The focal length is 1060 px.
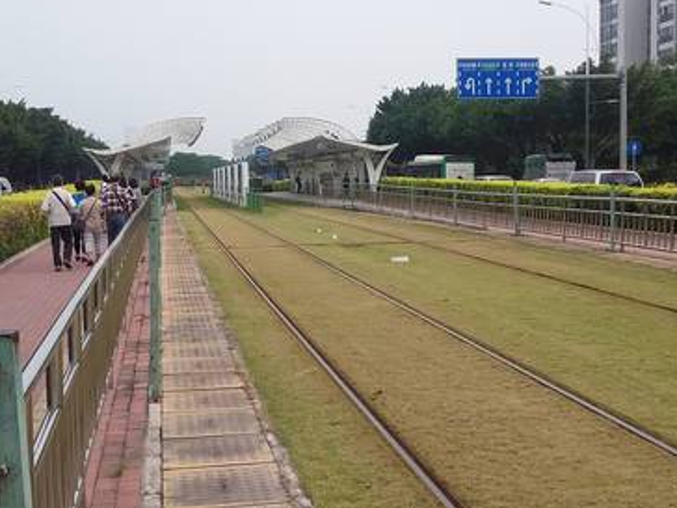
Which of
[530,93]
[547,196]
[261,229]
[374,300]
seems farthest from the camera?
[530,93]

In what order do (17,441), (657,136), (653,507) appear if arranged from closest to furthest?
(17,441) → (653,507) → (657,136)

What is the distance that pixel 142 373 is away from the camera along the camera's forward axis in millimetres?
10176

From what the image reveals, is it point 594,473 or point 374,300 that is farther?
point 374,300

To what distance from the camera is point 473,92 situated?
3991 centimetres

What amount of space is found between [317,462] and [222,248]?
19484mm

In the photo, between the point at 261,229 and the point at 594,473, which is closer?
the point at 594,473

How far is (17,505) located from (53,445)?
1484mm

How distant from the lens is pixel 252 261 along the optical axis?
22.0 meters

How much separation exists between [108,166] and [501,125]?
25.6m

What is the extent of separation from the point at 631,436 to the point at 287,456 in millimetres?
2335

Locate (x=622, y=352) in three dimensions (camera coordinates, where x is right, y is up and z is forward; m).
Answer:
(2.77, -0.96, 10.31)

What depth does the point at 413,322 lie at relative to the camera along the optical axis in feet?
41.5

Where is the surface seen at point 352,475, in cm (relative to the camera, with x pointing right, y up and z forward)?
(9, -137, 654)

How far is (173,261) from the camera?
22390mm

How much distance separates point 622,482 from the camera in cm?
617

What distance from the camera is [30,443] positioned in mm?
3441

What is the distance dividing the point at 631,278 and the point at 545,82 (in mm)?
49116

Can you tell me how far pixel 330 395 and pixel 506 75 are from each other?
3271 cm

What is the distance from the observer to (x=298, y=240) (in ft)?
90.7

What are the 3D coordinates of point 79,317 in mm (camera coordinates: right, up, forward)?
(-1478, -360, 6024)

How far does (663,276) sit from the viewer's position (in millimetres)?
17263

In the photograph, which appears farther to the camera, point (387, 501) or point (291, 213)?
point (291, 213)
